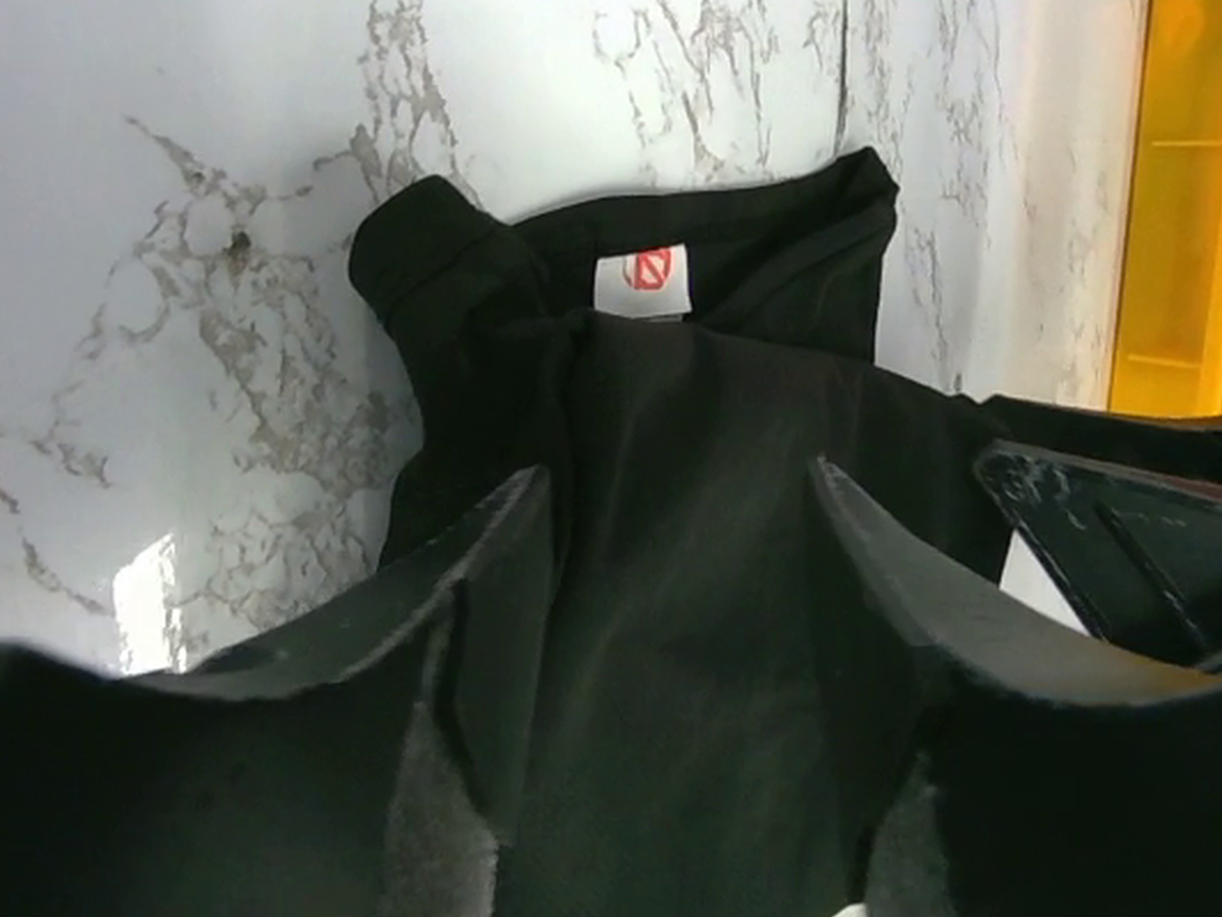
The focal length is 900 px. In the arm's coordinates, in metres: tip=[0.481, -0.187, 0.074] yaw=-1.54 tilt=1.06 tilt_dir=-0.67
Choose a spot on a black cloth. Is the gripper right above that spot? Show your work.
Black cloth: pixel (687, 773)
Spot straight below the gripper: (509, 447)
Error right in the image ≈ 0.047 m
Error up in the image ≈ -0.091 m
Image right, in the arm's axes = (cos(yaw), sin(yaw)) = (cos(-1.54), sin(-1.54)) = (0.031, -1.000)
Image up, in the arm's axes = (-sin(yaw), cos(yaw)) = (1.000, 0.031)
Move = error right × image right + error up × image up = 0.047 × (0.031, -1.000) + (-0.091) × (1.000, 0.031) = (-0.090, -0.050) m
New position = tip + move = (0.481, -0.187) + (-0.090, -0.050) = (0.391, -0.237) m
Distance to move = √((-0.090)² + (-0.050)²) = 0.103 m
Lined up (within 0.02 m)? 0.103 ≥ 0.02, so no
